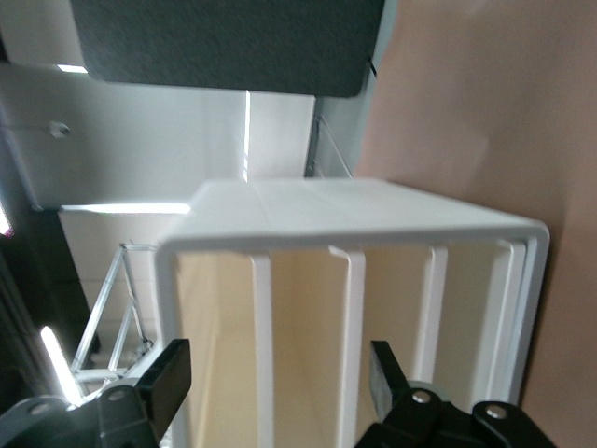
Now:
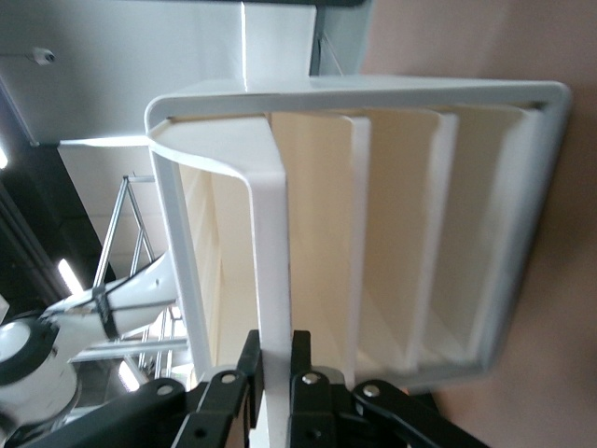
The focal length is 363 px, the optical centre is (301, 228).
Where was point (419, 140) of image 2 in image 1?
[412, 269]
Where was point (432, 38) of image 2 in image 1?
[421, 154]
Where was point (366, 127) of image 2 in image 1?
[361, 264]
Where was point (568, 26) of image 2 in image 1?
[541, 170]
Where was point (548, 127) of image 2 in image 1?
[532, 259]
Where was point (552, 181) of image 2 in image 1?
[542, 308]
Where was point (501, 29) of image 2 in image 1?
[483, 159]
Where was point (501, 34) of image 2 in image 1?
[483, 163]
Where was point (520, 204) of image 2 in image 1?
[513, 330]
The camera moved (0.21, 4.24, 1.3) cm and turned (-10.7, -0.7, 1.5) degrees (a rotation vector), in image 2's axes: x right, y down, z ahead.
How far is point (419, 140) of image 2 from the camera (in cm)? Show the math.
Match in image 1: (412, 269)
Lens distortion: small
With the camera's turn undone = (412, 269) rotated by (10.7, 0.7, -1.5) degrees = (417, 198)
Shift in y = 198 − 140 = 58 px
Pixels from centre = 198 − 228 = -30 px
Depth = (focal length × move down − pixels from centre × move ahead) ÷ shift = (363 × 4.24 − (-30) × 1.3) ÷ 58 = (1539.12 − (-39)) ÷ 58 = 1578.12 ÷ 58 = 27.2 cm
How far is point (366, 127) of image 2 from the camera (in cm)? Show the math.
Match in image 1: (361, 264)
Lens distortion: small
With the camera's turn undone = (361, 264) rotated by (10.7, 0.7, -1.5) degrees = (366, 194)
Shift in y = 194 − 127 = 67 px
Pixels from centre = 194 − 228 = -34 px
Depth = (focal length × move down − pixels from centre × move ahead) ÷ shift = (363 × 4.24 − (-34) × 1.3) ÷ 67 = (1539.12 − (-44.2)) ÷ 67 = 1583.32 ÷ 67 = 23.6 cm
